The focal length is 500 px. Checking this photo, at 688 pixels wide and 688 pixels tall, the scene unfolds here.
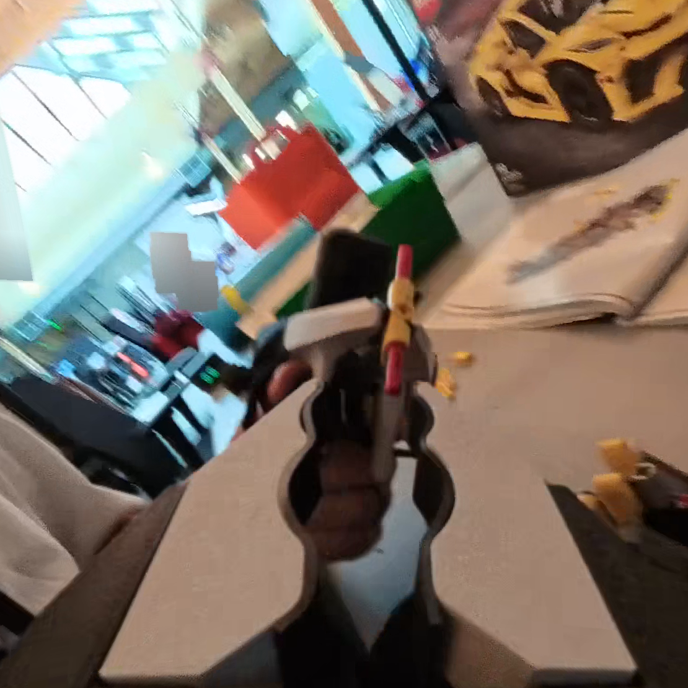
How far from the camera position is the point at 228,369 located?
0.886 metres

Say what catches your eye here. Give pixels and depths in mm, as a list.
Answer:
- open instruction booklet (648, 229): 353 mm

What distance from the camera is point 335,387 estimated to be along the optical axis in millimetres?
199

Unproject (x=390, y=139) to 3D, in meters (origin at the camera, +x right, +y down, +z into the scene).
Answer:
(0.164, -0.636, 1.803)

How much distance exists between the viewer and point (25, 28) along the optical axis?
15.390ft

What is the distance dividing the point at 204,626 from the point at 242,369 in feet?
2.616

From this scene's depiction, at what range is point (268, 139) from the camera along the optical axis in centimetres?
160.0

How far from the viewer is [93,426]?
4.803 ft

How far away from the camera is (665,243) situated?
0.325 m

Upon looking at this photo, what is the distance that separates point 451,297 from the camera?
1.829 ft

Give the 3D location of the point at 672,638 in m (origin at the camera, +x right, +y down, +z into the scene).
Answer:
(0.044, 0.040, 0.058)

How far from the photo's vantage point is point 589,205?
0.480 meters
